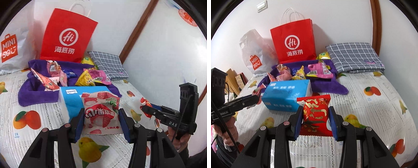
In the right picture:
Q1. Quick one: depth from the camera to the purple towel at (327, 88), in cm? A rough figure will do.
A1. 27

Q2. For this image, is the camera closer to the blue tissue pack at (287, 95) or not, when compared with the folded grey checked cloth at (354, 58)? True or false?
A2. True

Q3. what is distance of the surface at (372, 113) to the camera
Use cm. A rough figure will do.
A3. 19

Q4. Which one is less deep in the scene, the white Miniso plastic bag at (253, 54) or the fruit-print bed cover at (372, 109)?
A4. fruit-print bed cover

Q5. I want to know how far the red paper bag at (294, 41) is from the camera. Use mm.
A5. 356

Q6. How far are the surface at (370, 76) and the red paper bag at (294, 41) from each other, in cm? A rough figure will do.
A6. 42

